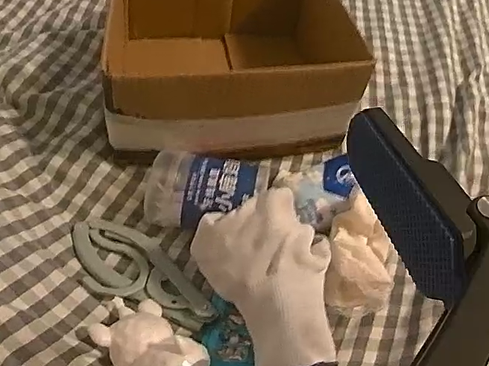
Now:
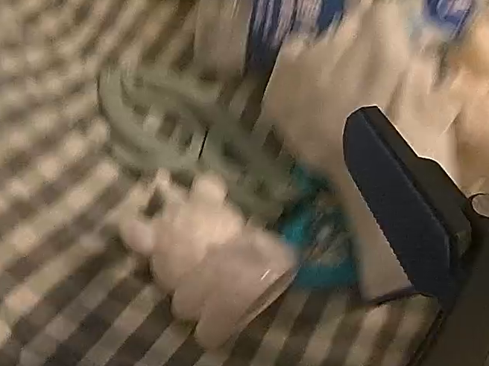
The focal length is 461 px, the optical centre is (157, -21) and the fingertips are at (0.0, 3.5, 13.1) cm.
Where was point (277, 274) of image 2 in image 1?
[193, 362]
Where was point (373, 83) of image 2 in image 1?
[261, 246]
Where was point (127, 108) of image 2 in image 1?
[93, 249]
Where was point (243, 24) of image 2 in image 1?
[179, 196]
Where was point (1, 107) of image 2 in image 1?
[2, 245]
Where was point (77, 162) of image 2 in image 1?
[58, 287]
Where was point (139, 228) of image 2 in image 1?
[101, 330]
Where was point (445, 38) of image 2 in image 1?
[337, 202]
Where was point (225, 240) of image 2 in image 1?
[160, 340]
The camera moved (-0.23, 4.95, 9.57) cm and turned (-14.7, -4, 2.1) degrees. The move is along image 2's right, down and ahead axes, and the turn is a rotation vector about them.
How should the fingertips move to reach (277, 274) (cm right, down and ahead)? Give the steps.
Same point in image 1: (193, 362)
Lens distortion: too large to triangulate
Depth by eye ≈ 13.7 cm
Right of the camera ≈ 4.3 cm
Down from the camera ≈ 10.6 cm
From the fingertips = (right, down, depth) - fingertips = (4.3, 10.6, 13.7) - (0.0, 3.5, 13.1) = (4.3, 7.1, 0.6) cm
If I closed now, would that point be between the fingertips? no
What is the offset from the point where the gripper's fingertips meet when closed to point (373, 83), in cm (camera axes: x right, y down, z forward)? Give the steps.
Same point in image 1: (261, 246)
Lens distortion: large, but it has little effect on this depth
Without the rotation = (261, 246) rotated by (14.7, 4, -2.1) degrees = (290, 105)
Parallax in x = 290 - 373 = -83 px
Pixels from centre = 290 - 157 = 133 px
Depth = (focal length × move right - pixels from centre × move ahead) / parallax = (461 × (-0.23) - 133 × 9.57) / (-83) = (-106.03 - 1272.81) / (-83) = -1378.84 / (-83) = 16.6 cm
Right of the camera ≈ 8.6 cm
Down from the camera ≈ 4.2 cm
From the fingertips = (right, down, depth) - fingertips = (8.6, 4.2, 16.6) - (0.0, 3.5, 13.1) = (8.6, 0.7, 3.5) cm
If I closed now, would that point be between the fingertips? no
